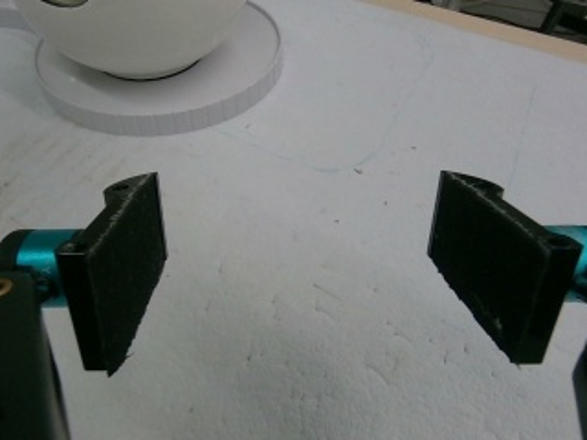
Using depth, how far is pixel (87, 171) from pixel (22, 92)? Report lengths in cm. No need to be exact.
~9 cm

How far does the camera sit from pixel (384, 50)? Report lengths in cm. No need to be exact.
~30 cm

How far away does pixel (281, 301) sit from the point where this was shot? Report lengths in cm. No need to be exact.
~17 cm

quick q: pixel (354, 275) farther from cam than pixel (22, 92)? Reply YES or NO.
NO

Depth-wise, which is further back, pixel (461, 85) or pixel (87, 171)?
pixel (461, 85)

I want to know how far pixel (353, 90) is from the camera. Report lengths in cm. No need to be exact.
~26 cm

